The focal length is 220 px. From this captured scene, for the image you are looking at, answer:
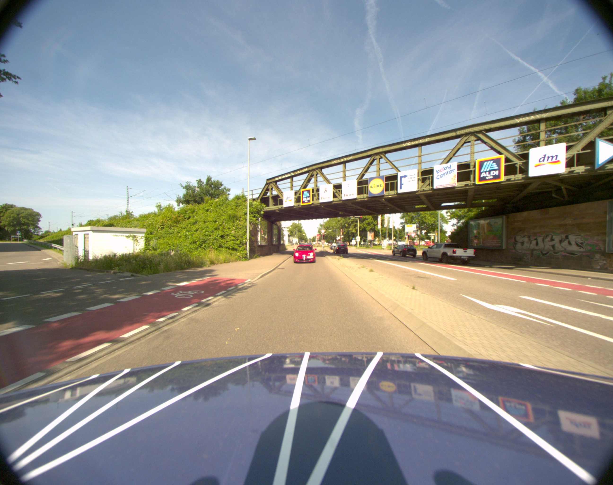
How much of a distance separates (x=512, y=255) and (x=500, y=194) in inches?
216

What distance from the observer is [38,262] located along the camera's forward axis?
664 inches

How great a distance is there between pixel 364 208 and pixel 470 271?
34.2 ft

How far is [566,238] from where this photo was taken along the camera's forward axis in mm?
13779

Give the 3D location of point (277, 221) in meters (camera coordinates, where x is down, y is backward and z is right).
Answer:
(-3.86, -35.37, -4.94)

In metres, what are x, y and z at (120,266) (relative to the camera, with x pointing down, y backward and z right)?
(0.99, -10.11, -8.81)

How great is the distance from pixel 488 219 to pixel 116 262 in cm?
2740

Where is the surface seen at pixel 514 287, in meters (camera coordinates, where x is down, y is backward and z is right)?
(1.74, -8.87, 8.50)

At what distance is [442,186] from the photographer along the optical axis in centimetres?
1377

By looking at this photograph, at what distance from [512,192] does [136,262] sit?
23513mm

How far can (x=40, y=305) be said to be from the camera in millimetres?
5439

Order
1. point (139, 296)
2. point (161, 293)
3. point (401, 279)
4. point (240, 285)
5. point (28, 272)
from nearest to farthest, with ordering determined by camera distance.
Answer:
point (139, 296) → point (161, 293) → point (240, 285) → point (401, 279) → point (28, 272)

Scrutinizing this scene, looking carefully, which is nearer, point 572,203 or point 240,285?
point 240,285

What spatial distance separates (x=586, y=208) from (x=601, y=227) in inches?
50.8

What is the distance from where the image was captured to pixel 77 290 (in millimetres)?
6829

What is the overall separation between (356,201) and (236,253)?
10.5 meters

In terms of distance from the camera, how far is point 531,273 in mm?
13875

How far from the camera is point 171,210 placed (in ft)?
108

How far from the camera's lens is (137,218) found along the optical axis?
40990mm

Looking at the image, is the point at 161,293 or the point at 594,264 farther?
the point at 594,264

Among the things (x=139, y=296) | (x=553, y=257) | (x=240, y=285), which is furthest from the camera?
(x=553, y=257)

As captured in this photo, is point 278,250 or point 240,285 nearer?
point 240,285

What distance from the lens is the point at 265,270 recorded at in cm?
1282
